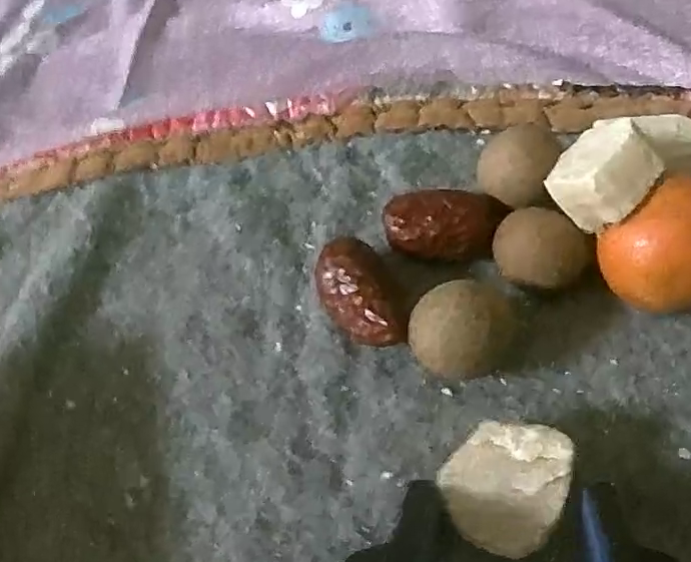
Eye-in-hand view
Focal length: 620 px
What distance separates the surface at (250, 424) from the camera? Answer in a sentence. Answer: In this image, the depth of the surface at (250, 424) is roughly 5.5 inches.
Who is nearer to the camera, the surface at (54, 482) or the surface at (327, 197)? Answer in a sentence. Answer: Between the surface at (54, 482) and the surface at (327, 197), the one that comes first in depth is the surface at (54, 482).
Compare the depth of the surface at (436, 122) and the surface at (576, 178). Which is farther? Answer in a sentence. Answer: Looking at the surface at (436, 122) and the surface at (576, 178), the one further back is the surface at (436, 122).
Distance of the surface at (646, 181) from the lens? Answer in a sentence. Answer: From where the picture was taken, the surface at (646, 181) is about 4.9 inches away.
